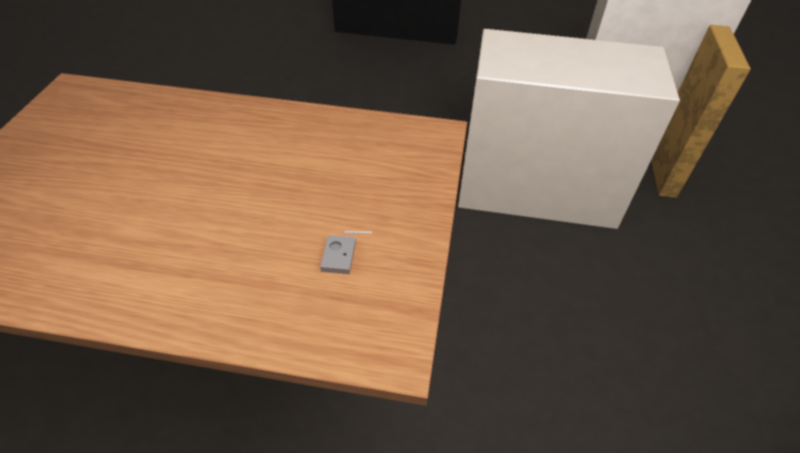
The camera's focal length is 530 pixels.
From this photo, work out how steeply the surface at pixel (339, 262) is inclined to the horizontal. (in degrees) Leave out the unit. 1
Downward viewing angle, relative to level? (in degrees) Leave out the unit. 48
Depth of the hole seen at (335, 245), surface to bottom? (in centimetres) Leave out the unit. 0.7
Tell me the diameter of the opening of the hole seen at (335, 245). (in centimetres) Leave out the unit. 2.2
